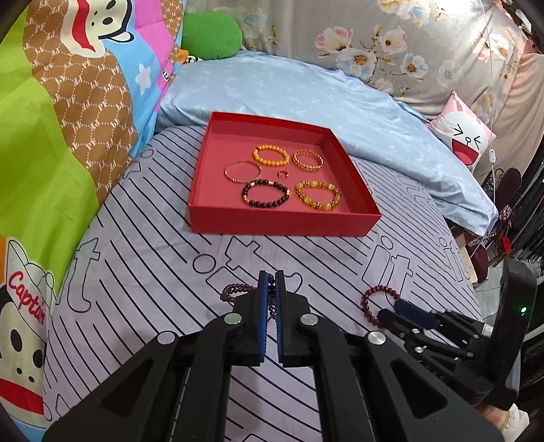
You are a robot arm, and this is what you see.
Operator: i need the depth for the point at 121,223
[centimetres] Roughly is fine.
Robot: 23 cm
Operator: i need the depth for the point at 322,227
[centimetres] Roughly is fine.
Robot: 27 cm
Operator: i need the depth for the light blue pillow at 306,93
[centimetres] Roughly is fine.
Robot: 59 cm
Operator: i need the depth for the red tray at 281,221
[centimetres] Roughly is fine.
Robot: 25 cm
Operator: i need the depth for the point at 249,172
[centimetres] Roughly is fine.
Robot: 34 cm
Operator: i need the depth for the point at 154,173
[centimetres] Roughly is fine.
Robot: 29 cm
